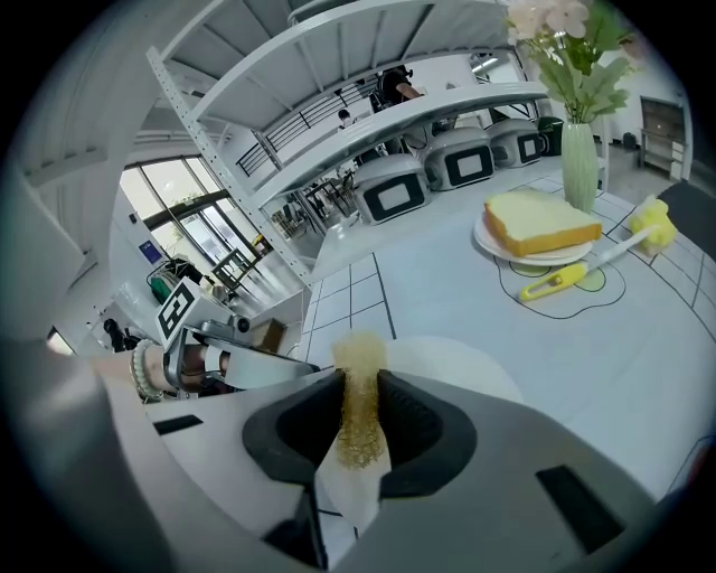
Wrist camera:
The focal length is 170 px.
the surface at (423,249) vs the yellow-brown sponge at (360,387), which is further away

the surface at (423,249)

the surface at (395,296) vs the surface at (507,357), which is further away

the surface at (395,296)

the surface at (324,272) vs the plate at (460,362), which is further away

the surface at (324,272)

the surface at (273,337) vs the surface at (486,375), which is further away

the surface at (273,337)

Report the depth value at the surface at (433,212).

59.0 centimeters

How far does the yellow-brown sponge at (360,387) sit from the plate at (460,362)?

7.6 centimeters

